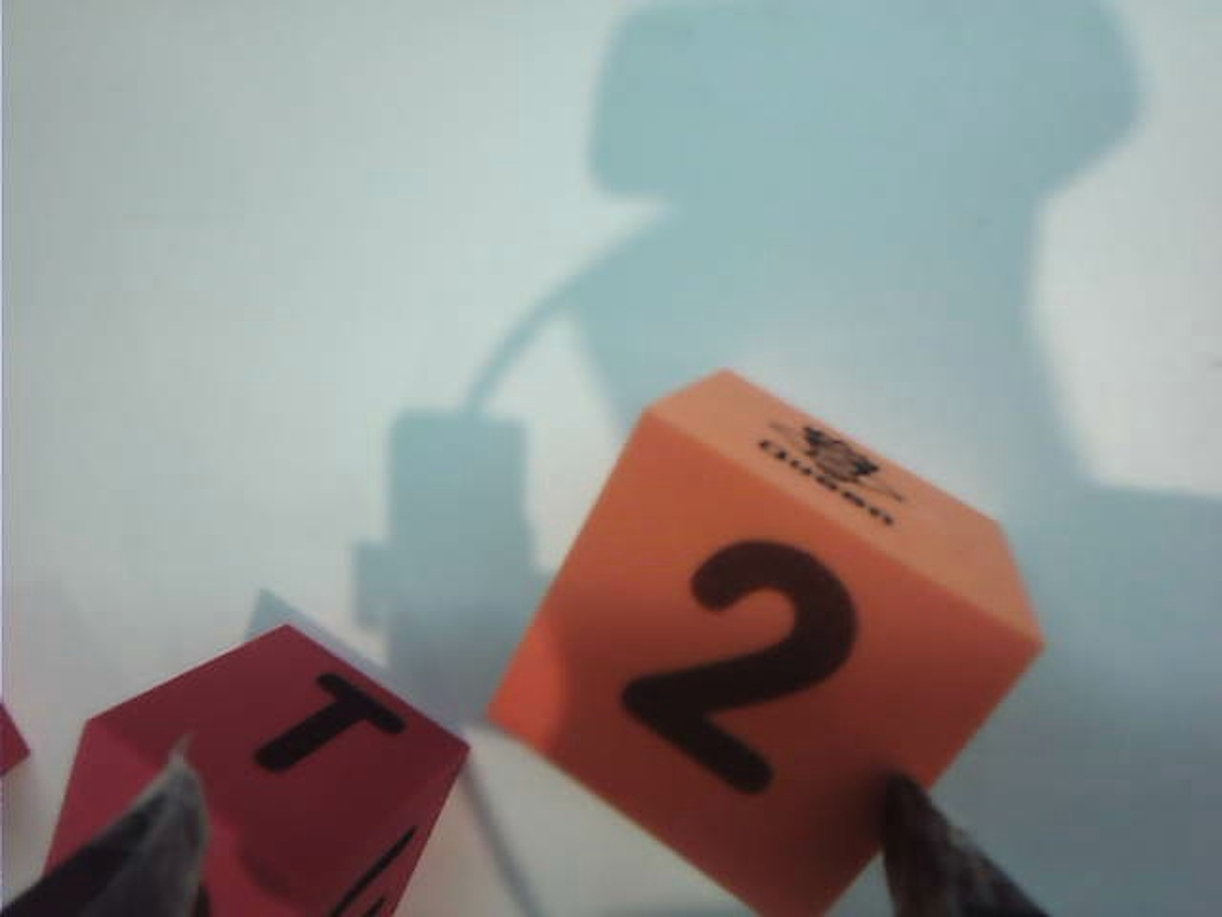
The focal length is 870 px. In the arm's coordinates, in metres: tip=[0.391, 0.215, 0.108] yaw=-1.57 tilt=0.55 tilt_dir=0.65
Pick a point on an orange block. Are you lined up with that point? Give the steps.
Orange block: at (764, 648)
Where the gripper would land: (614, 716)
Error right in the picture ≈ 0.020 m
Error up in the picture ≈ 0.013 m
Picture right, in the arm's axes = (cos(yaw), sin(yaw)) = (cos(-1.57), sin(-1.57)) = (0.001, -1.000)
Picture up, in the arm's axes = (-sin(yaw), cos(yaw)) = (1.000, 0.001)
Move = error right × picture right + error up × picture up = 0.020 × (0.001, -1.000) + 0.013 × (1.000, 0.001) = (0.013, -0.020) m
Goal = tip + move = (0.391, 0.215) + (0.013, -0.020) = (0.404, 0.195) m
Distance to move = √(0.013² + (-0.020)²) = 0.024 m
Lined up (within 0.02 m)? 0.024 ≥ 0.02, so no
